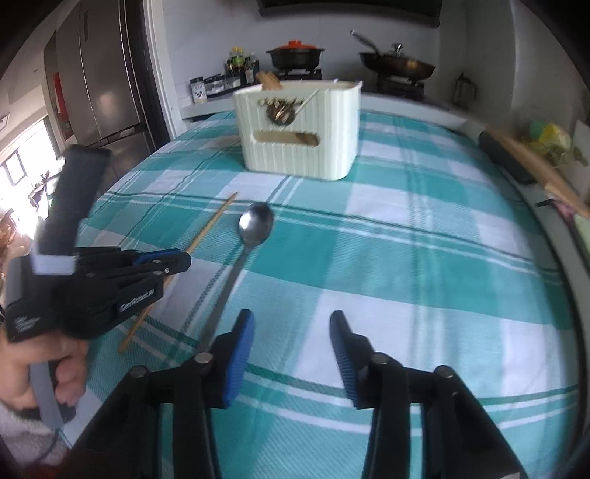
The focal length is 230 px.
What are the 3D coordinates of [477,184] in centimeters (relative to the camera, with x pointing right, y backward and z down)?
(32.9, -28.5, -12.4)

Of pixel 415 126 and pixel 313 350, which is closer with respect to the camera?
pixel 313 350

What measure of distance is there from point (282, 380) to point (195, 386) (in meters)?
0.088

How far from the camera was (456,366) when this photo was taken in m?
0.122

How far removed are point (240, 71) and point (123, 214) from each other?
1059 mm

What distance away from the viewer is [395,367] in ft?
0.230

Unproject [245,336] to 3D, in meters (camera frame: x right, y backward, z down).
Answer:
(-0.021, -0.100, 0.038)

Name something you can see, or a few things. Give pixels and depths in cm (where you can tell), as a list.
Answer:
- fridge [107, 92]
- red-lidded pot [295, 53]
- chopstick [205, 231]: 24.2 cm
- spoon [256, 221]: 22.0 cm
- wok [398, 66]

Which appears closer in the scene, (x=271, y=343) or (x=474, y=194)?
(x=271, y=343)

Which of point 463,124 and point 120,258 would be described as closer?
point 120,258

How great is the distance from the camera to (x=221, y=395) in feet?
0.210

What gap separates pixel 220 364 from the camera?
0.076 meters

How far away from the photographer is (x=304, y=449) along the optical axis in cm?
10.1

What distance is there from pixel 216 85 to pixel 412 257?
3.223 feet

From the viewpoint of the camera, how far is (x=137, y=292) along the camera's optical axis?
116 millimetres

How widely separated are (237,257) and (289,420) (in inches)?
5.85

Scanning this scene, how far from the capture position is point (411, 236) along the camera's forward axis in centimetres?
21.5

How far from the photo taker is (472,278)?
0.171m
